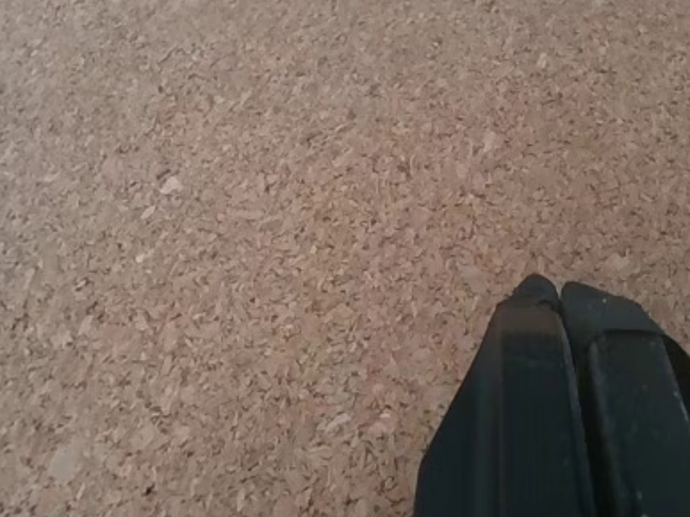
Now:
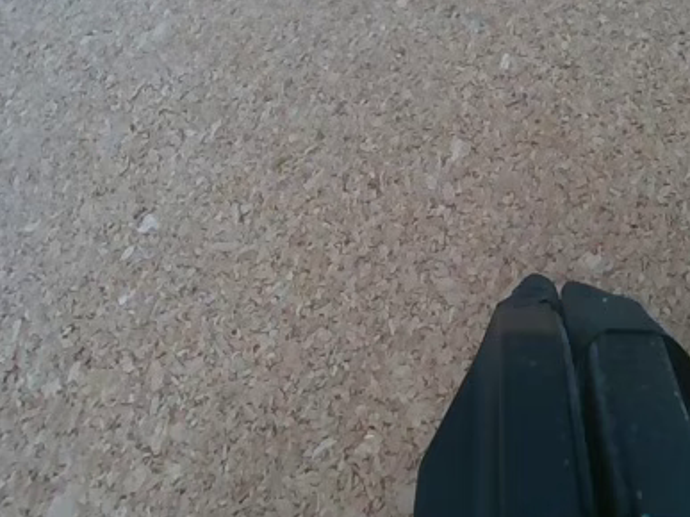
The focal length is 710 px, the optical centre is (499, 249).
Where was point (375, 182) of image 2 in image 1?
[405, 166]
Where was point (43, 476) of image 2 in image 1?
[47, 427]
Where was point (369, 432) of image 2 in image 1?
[385, 411]
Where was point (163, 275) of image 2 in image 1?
[183, 237]
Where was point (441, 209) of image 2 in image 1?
[470, 198]
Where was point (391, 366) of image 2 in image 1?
[411, 348]
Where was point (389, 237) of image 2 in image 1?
[416, 221]
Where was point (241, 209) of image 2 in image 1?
[267, 179]
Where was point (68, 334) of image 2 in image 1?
[82, 287]
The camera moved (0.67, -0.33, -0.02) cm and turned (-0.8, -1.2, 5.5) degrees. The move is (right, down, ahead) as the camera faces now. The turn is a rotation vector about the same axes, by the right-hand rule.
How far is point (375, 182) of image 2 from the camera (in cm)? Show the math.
Match in image 1: (405, 166)
Lens distortion: small
Corrected for the turn = (405, 166) rotated by (0.8, 1.2, -5.5) degrees = (412, 165)
Disparity in x = 412 - 375 = 37 px
Pixels from centre = 412 - 499 = -87 px
Depth = (focal length · move right - pixels from centre · move ahead) / disparity = (710 · 0.67 - (-87) · (-0.02)) / 37 = (475.7 - 1.74) / 37 = 473.96 / 37 = 12.8 cm
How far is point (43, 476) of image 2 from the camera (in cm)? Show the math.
Match in image 1: (47, 427)
Lens distortion: small
Corrected for the turn = (47, 427) rotated by (0.8, 1.2, -5.5) degrees = (87, 455)
Disparity in x = 87 - 43 = 44 px
Pixels from centre = 87 - 499 = -412 px
Depth = (focal length · move right - pixels from centre · move ahead) / disparity = (710 · 0.67 - (-412) · (-0.02)) / 44 = (475.7 - 8.24) / 44 = 467.46 / 44 = 10.6 cm
